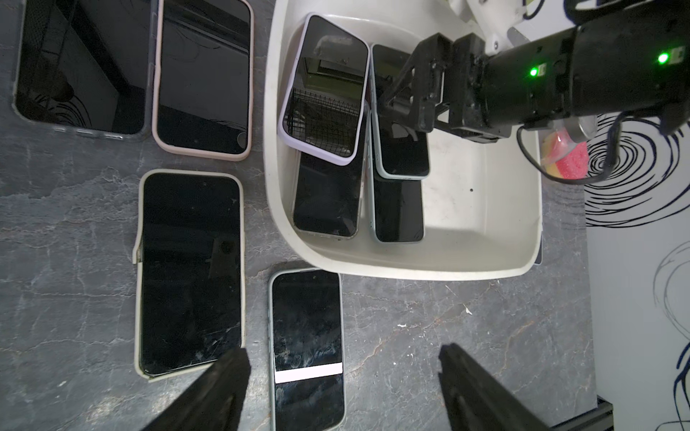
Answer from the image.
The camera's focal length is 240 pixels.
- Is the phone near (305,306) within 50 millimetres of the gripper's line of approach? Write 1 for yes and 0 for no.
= 0
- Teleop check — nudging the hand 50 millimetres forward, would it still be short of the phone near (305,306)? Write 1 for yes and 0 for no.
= 1
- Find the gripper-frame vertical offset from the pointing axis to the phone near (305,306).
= down 95 millimetres
